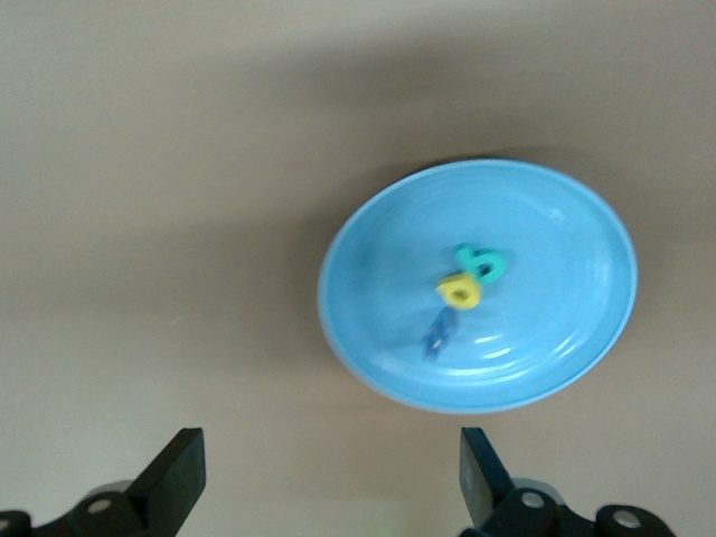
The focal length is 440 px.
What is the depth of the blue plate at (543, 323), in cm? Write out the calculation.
True span ~ 19.3 cm
Opposite edges: (319, 286), (636, 286)
Span in pixels = 636 - 319 = 317 px
Depth = focal length * true span / span in pixels = 440 * 19.3 / 317 = 26.8 cm
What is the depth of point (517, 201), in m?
0.252
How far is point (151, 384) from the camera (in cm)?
36.7
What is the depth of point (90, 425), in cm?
40.3
